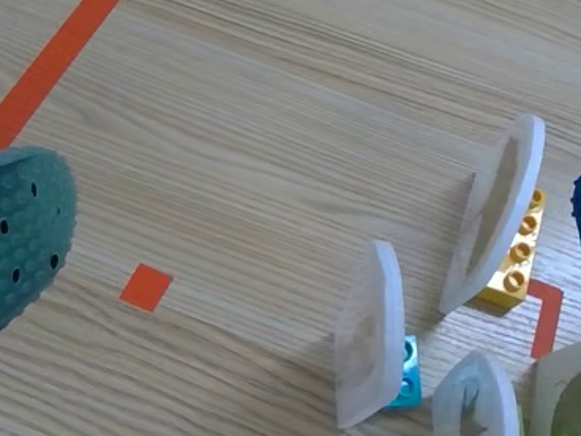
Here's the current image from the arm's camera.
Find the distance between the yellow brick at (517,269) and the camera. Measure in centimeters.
Somewhere near 31.2 centimeters.
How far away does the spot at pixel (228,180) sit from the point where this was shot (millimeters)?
The spot at pixel (228,180) sits about 353 millimeters away.
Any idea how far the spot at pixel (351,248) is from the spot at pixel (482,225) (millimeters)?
Just about 79 millimeters.
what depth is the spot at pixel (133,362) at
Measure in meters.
0.318 meters, roughly.
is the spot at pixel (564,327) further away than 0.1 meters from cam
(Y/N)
Y
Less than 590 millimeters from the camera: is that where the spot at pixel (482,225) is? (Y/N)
Y
